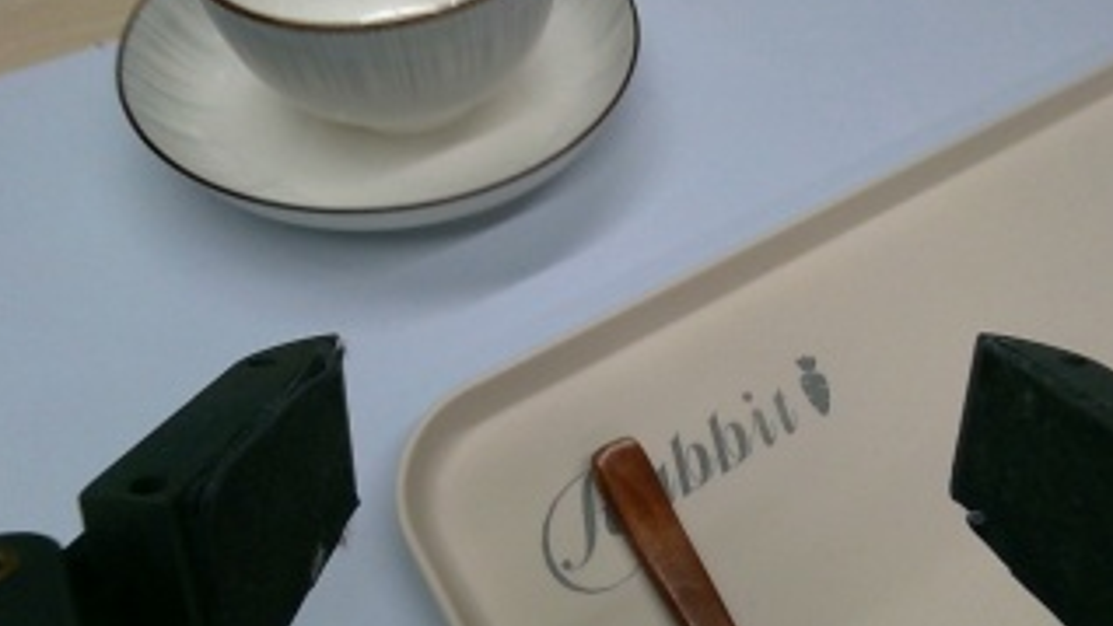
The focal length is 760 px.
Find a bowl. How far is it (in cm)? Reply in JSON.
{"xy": [383, 36], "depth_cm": 20.4}
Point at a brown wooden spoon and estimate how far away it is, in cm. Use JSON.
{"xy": [624, 473], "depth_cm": 20.9}
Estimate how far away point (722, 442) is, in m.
0.219
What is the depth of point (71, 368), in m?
0.229
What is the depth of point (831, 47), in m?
0.312
